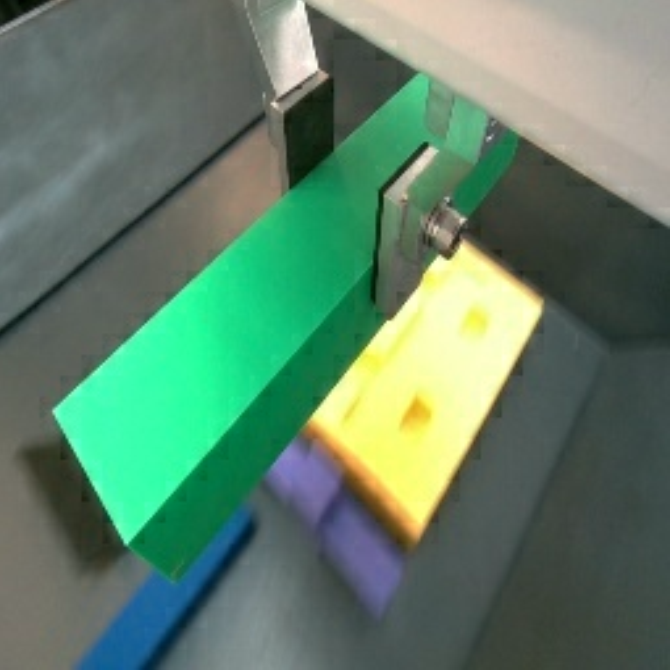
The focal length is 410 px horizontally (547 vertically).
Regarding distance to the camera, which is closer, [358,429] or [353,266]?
[353,266]

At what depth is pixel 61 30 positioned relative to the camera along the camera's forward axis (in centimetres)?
48.2

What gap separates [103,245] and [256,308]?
49.2 cm

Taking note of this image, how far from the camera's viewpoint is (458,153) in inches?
4.72

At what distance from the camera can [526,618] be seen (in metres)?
0.332

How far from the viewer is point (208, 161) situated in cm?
59.7

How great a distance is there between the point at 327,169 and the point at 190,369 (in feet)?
0.251

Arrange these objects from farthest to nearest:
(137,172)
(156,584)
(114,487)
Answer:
1. (137,172)
2. (156,584)
3. (114,487)

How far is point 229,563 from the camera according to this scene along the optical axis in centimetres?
37.1

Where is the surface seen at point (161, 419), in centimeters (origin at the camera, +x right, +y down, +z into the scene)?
(-4.7, 1.7, 10.9)

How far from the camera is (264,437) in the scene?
12.6 centimetres

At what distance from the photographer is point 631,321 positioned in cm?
43.5

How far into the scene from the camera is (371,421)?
376 millimetres

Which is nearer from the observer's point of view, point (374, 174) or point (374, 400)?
point (374, 174)

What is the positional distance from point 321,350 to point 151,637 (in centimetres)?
28.8

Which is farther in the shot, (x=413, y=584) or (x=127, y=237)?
(x=127, y=237)

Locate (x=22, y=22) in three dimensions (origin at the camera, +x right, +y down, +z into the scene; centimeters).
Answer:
(-35.8, -26.9, 45.8)

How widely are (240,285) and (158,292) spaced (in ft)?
1.354

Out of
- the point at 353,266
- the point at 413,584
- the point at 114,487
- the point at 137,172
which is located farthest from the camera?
the point at 137,172

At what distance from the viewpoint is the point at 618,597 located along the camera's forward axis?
303 millimetres

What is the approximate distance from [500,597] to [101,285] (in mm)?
508

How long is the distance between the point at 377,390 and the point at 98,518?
280 mm

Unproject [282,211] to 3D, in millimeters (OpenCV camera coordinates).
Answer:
(-19, -33, 145)
